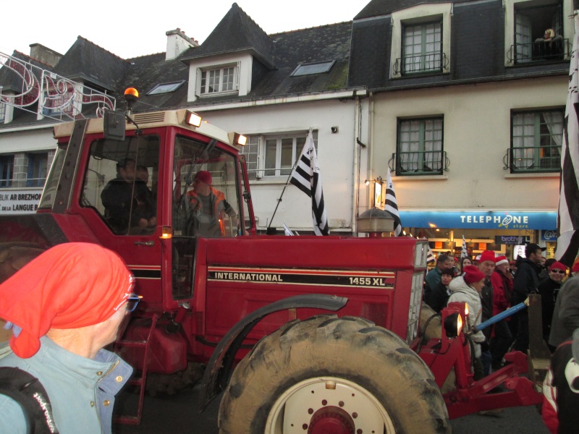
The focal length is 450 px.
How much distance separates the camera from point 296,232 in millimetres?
11367

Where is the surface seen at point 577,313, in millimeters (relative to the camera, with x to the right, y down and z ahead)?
(2610, 877, 4098)

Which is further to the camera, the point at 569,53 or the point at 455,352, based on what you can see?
the point at 569,53

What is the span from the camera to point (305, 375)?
2.53 meters

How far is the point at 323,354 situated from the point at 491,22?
11602 millimetres

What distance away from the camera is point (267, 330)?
3.38 metres

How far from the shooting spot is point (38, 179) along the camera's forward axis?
15.6 meters

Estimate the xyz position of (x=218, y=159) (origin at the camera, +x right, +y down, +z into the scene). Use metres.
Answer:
(-0.67, -0.54, 4.25)

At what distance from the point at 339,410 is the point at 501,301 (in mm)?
5117

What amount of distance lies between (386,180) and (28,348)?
1103 centimetres

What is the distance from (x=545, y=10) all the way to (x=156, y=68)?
13659 millimetres

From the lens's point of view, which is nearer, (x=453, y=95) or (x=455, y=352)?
(x=455, y=352)

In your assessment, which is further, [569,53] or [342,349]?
[569,53]

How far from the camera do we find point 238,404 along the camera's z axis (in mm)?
2588

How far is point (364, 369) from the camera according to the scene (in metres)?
2.44

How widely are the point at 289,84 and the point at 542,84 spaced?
660cm

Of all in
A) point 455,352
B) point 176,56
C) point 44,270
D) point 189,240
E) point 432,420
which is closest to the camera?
point 44,270

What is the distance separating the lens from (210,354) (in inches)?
141

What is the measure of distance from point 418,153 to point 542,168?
286cm

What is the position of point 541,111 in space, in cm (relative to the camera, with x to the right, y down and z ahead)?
(602, -254, 1080)

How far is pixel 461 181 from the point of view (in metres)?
11.1

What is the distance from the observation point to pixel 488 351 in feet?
18.6

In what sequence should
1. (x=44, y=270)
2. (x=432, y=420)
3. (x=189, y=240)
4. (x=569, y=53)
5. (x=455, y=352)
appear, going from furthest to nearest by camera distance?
1. (x=569, y=53)
2. (x=189, y=240)
3. (x=455, y=352)
4. (x=432, y=420)
5. (x=44, y=270)
